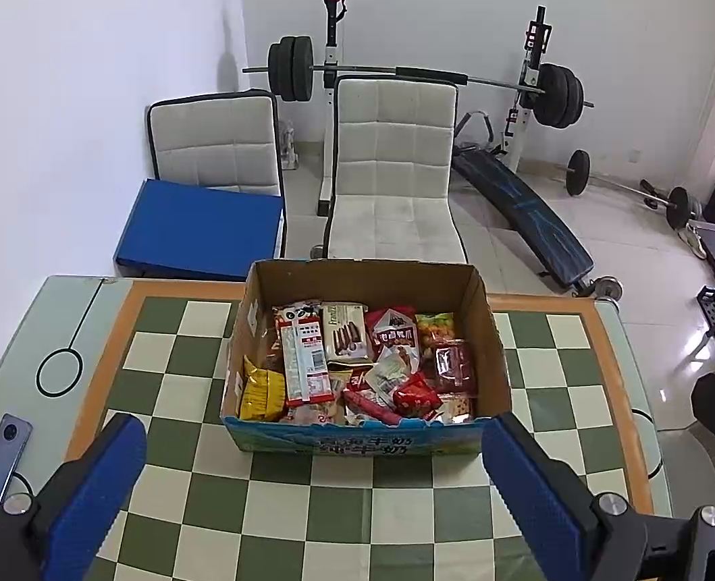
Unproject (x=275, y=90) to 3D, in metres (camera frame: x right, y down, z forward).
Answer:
(-0.336, -0.874, 1.632)

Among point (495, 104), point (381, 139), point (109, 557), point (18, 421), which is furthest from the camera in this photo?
point (495, 104)

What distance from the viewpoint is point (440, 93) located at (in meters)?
1.155

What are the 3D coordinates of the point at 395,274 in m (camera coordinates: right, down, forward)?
(0.055, -0.022, 0.600)

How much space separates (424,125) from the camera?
1.222m

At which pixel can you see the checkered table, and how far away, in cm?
(310, 519), 44.2 cm

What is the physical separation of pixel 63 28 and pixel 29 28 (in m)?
0.115

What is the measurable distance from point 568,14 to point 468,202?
126.3 cm

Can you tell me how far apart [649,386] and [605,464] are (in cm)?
126.2

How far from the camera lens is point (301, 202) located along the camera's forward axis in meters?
2.017

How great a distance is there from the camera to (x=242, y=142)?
1.102 m

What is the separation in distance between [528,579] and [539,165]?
247.3cm

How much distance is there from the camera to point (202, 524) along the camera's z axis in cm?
42.1

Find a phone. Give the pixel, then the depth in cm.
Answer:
(3,465), 40.9 cm

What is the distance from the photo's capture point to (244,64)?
6.211ft

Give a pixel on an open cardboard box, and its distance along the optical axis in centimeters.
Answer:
(364, 276), 60.1 centimeters

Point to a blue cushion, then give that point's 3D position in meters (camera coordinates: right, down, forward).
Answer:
[202,229], at (-0.414, -0.167, 1.053)

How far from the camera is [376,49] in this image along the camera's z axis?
1.905 m

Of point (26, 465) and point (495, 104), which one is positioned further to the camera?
point (495, 104)

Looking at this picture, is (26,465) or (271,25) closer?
(26,465)

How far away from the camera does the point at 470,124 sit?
2.107m
